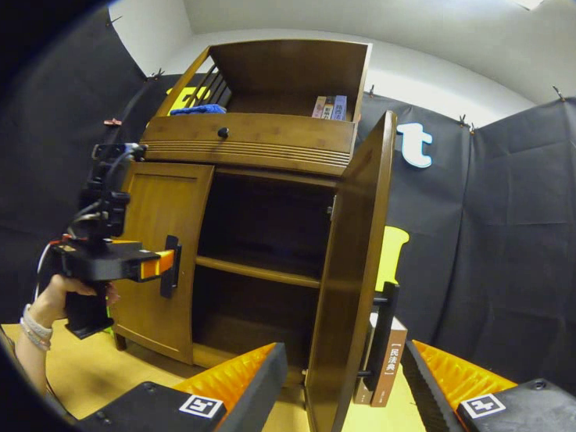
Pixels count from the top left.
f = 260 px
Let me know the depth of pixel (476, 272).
Approximately 80.2cm.
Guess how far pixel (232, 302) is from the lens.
Approximately 88.4cm.
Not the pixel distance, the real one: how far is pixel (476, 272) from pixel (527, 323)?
Approximately 36.5cm.
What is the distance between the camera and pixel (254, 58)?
Approximately 79.9cm.
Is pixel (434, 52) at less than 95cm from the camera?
No.
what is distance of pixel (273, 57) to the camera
Approximately 77.7cm.
